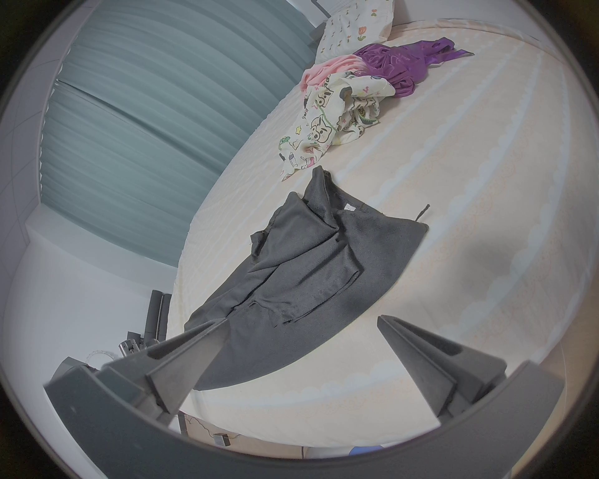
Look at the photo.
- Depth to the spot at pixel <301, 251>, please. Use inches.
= 8.2
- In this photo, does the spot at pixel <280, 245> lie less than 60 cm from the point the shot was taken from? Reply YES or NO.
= YES
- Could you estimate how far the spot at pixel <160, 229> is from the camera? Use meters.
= 1.698
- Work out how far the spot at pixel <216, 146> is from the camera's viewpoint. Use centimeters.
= 128.9
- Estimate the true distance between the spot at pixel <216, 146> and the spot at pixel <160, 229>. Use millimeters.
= 1333
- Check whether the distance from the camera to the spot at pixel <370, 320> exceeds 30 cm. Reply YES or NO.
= NO
